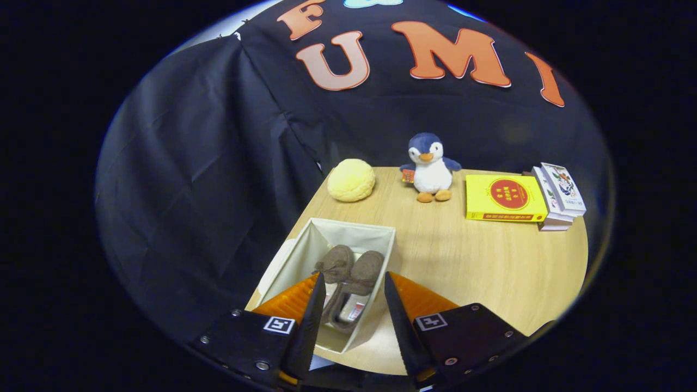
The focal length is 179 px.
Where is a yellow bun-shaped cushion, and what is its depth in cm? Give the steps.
Position in the image: (351, 180)
Opposite edges: (327, 182), (375, 178)
Size in pixels = √((375 − 327)² + (182 − 178)²) = 48 px
Physical size ≈ 16.1 cm
Distance from the camera = focal length × physical size / size in pixels = 179 × 16.1 / 48 = 60.0 cm
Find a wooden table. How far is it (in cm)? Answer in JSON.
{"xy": [479, 267], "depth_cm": 33.6}
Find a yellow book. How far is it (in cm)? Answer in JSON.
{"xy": [505, 198], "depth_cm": 38.2}
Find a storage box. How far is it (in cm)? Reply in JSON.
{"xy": [305, 248], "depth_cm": 37.3}
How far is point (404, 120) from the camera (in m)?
0.627
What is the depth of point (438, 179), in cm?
48.8
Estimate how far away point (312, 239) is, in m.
0.393
